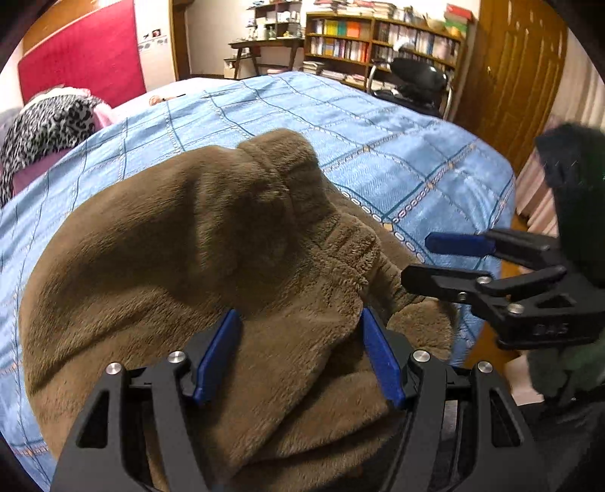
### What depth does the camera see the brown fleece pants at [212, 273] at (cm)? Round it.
11 centimeters

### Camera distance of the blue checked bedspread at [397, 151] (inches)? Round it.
14 inches

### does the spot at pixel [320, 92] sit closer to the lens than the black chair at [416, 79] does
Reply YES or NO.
YES

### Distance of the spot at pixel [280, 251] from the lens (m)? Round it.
0.12 meters

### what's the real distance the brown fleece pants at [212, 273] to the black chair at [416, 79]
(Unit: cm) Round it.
179 centimeters

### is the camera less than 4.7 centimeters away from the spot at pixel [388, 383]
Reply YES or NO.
NO

